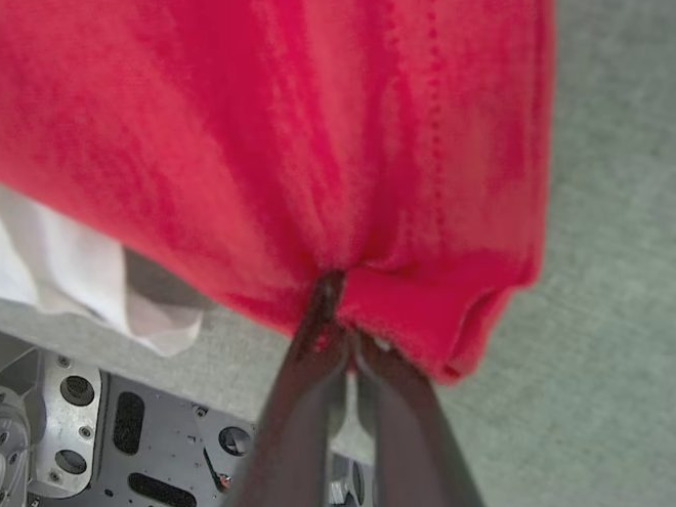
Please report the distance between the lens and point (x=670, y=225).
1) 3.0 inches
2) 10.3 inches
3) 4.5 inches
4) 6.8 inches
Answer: 1) 3.0 inches
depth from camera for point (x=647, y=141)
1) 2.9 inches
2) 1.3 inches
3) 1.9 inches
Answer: 1) 2.9 inches
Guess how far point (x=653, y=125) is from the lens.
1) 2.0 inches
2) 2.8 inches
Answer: 2) 2.8 inches
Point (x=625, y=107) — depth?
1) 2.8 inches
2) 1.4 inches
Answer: 1) 2.8 inches
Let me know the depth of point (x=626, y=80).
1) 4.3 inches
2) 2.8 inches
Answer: 2) 2.8 inches
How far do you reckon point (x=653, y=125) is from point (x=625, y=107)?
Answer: 0.2 inches
